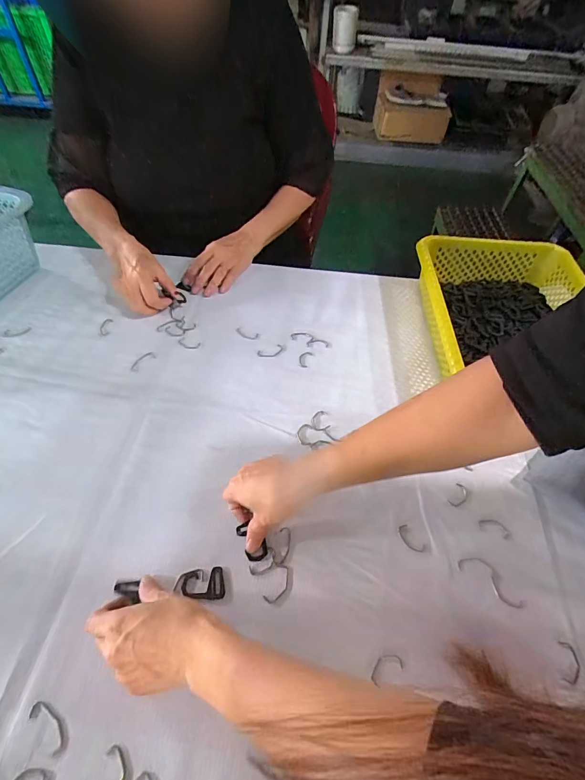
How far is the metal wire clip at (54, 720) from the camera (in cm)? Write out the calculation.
Edge pixels: (36, 701), (65, 750)
Actual size ≈ 4.8 cm
Apparent size = √((65 − 36)² + (750 − 701)²) = 57 px
Focal length ≈ 380 px
Distance from the camera = focal length × actual size ÷ apparent size = 380 × 4.8 ÷ 57 = 32.0 cm
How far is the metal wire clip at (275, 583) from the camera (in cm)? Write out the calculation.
Edge pixels: (279, 565), (273, 605)
Actual size ≈ 4.1 cm
Apparent size = √((279 − 273)² + (605 − 565)²) = 40 px
Distance from the camera = focal length × actual size ÷ apparent size = 380 × 4.1 ÷ 40 = 38.9 cm
